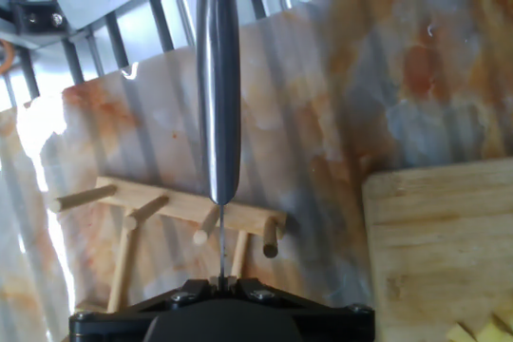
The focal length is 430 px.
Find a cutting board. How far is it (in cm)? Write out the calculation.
Position in the image: (448, 214)
Opposite edges: (446, 166), (463, 322)
Span in pixels = sqrt((463 - 446)**2 + (322 - 166)**2) = 157 px
Actual span ~ 11.9 cm
Distance from the camera = focal length * actual span / span in pixels = 430 * 11.9 / 157 = 32.6 cm
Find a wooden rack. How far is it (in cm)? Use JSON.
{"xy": [178, 204], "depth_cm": 35.4}
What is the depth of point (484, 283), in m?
0.325
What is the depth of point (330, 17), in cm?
34.1
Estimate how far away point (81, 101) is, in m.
0.361
